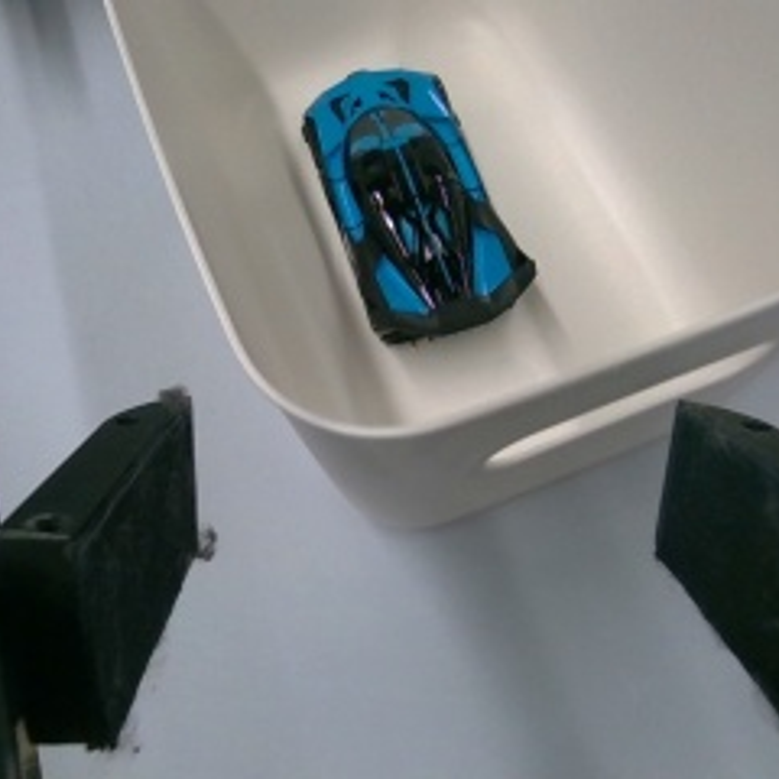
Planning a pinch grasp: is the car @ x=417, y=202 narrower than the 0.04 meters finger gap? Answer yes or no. no
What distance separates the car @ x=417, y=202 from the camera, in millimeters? Around 292 millimeters.
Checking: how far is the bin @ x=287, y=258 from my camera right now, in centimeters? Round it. Looks like 33 centimeters.
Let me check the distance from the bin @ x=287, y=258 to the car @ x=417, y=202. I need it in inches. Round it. My estimate is 3 inches.
